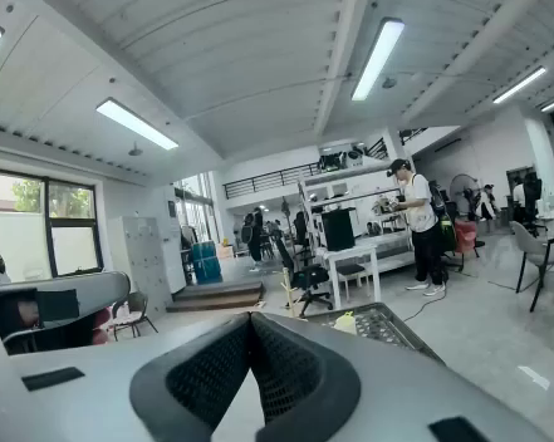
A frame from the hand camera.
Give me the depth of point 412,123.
I'd estimate 127.7 in.

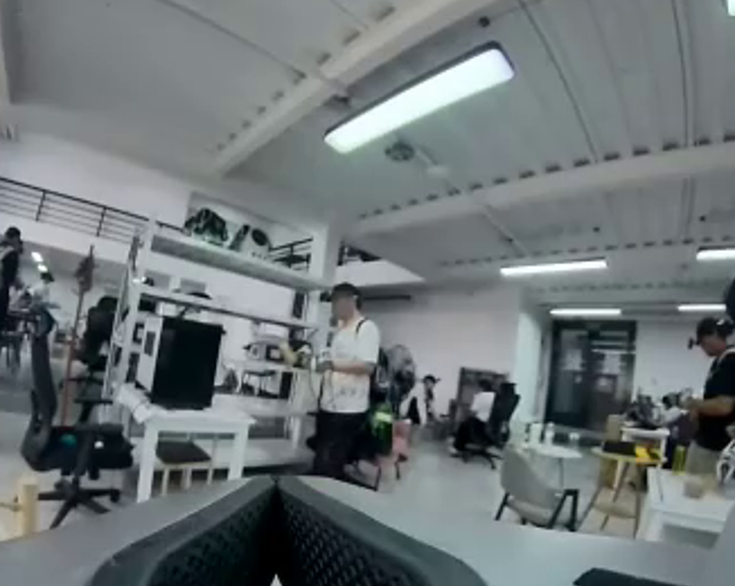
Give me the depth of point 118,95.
I'd estimate 73.2 in.

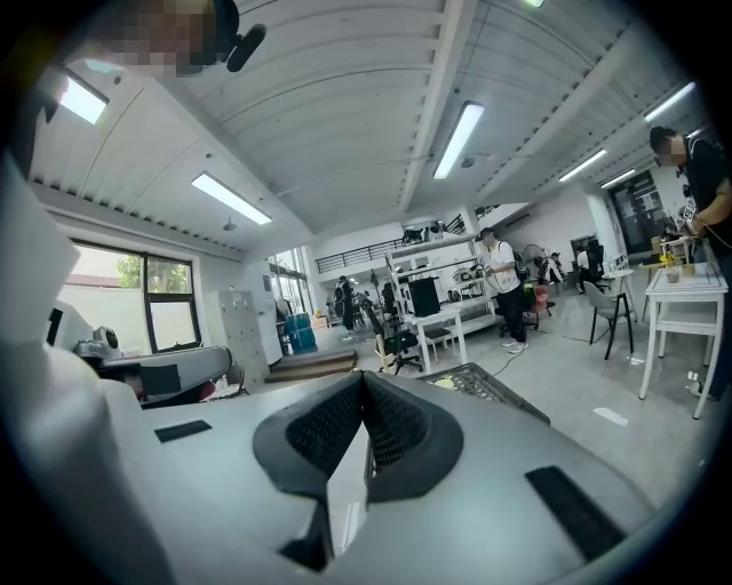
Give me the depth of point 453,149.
I'd estimate 55.5 in.

